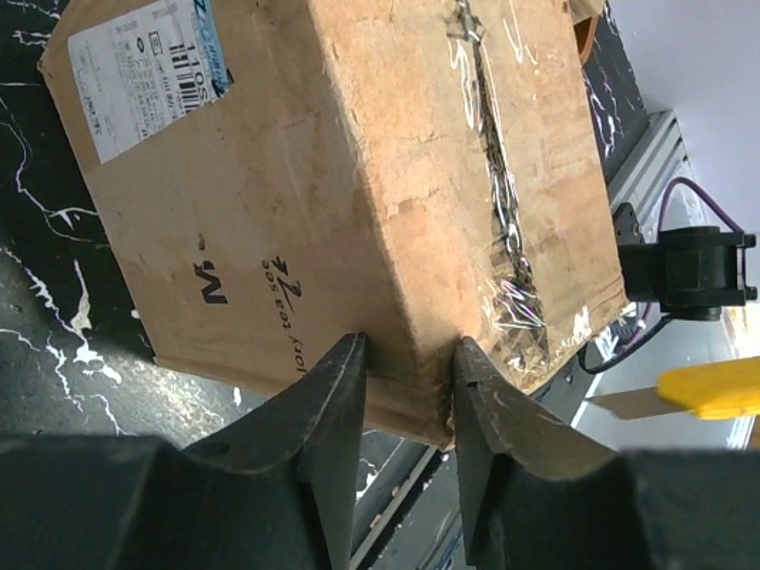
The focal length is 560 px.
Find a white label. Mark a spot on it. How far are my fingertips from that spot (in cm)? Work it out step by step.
Where the fingertips would meet: pixel (407, 348), depth ≈ 14.9 cm
White label: pixel (149, 64), depth ≈ 16.8 cm
Forward = object depth − fingertip depth = 16.8 − 14.9 = 1.9 cm
Right of the fingertips ≈ -7.9 cm
Down from the fingertips ≈ -8.4 cm
Straight-line distance = √(forward² + right² + down²) = √(1.9² + (-7.9)² + (-8.4)²) = 11.7 cm
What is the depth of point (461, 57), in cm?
14.4
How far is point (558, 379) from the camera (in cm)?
55.0
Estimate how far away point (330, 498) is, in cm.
8.2
